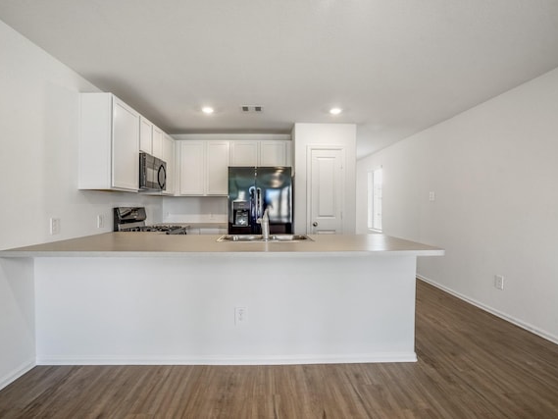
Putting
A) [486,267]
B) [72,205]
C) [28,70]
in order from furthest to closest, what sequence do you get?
[486,267] → [72,205] → [28,70]

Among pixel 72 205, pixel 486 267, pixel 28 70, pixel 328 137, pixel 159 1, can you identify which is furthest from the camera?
pixel 328 137

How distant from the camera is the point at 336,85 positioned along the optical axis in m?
2.67

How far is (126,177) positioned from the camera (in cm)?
262

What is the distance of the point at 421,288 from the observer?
3922 millimetres

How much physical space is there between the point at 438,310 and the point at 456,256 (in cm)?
90

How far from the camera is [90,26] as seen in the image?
1772 mm

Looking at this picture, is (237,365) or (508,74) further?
(508,74)

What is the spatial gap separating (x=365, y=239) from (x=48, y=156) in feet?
8.25

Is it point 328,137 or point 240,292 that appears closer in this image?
point 240,292

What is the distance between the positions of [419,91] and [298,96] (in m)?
1.21

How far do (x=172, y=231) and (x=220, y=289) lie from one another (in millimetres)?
1633

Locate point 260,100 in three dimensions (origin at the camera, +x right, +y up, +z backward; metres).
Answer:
(-0.21, 1.19, -3.02)

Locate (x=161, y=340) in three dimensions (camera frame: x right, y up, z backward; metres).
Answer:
(-0.85, -0.94, -1.98)

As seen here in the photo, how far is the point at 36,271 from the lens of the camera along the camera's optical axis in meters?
1.94

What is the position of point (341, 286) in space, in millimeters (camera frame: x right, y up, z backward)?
(460, -564, -2049)

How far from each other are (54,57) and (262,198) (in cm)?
243

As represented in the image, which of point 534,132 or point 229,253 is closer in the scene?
point 229,253

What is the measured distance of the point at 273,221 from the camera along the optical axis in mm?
3694

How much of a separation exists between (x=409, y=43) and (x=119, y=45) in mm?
2091

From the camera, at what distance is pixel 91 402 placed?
1.58m

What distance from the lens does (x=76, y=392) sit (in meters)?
1.67

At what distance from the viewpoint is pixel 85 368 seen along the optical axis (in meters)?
1.91
